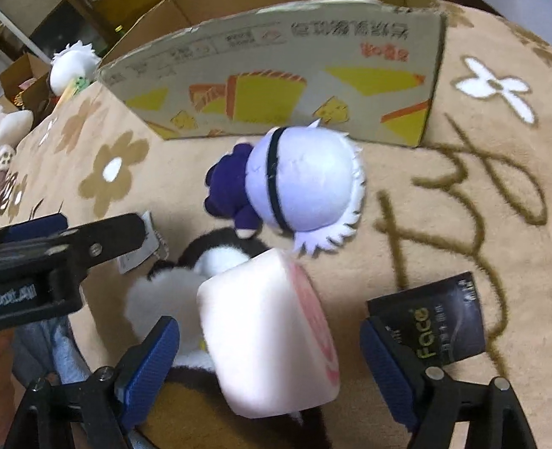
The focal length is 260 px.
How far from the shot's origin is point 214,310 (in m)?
0.12

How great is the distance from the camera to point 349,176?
0.14 m

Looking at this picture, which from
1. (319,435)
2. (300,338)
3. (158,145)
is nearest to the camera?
(300,338)

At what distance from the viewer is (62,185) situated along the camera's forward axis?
29.5 cm

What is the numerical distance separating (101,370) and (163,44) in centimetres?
17.0

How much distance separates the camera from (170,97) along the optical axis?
17.6 centimetres

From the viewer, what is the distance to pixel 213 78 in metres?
0.15

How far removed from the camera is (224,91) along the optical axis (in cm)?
16.3

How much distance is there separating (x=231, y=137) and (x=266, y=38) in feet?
0.36

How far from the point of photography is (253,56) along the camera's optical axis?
0.13 meters

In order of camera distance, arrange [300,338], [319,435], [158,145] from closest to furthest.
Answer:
[300,338] < [319,435] < [158,145]

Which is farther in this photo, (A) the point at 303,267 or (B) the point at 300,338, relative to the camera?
(A) the point at 303,267

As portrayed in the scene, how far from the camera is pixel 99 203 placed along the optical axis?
24.5 centimetres

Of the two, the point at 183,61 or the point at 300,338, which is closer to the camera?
the point at 300,338

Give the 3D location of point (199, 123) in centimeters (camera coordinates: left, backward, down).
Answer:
(6.5, -20.7, -8.7)

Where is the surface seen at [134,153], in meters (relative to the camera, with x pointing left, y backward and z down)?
(0.158, -0.257, -0.084)

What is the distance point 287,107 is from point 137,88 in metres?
0.12

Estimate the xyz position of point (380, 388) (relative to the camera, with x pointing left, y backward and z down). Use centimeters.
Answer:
(-4.0, -7.8, 6.0)

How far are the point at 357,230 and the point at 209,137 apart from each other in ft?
0.51

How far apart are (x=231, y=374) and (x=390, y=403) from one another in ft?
0.23

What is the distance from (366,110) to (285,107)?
0.178ft

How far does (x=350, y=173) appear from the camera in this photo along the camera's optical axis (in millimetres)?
137
